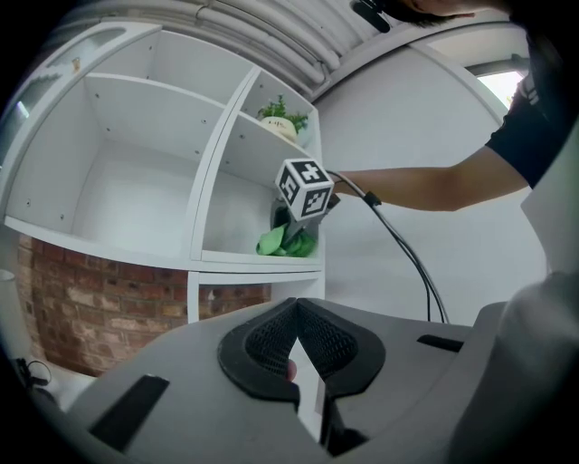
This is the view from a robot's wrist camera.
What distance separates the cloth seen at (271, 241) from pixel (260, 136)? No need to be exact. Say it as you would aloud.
Two hundred sixty-five millimetres

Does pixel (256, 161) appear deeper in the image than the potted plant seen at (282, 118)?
Yes

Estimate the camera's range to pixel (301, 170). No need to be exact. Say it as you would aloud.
Two hundred five millimetres

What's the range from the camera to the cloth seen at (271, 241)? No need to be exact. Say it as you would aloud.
Three hundred three millimetres

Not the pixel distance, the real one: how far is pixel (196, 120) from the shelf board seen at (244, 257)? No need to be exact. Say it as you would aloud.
Three hundred thirty-nine millimetres

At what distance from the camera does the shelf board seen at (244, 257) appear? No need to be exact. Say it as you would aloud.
Two hundred nineteen millimetres

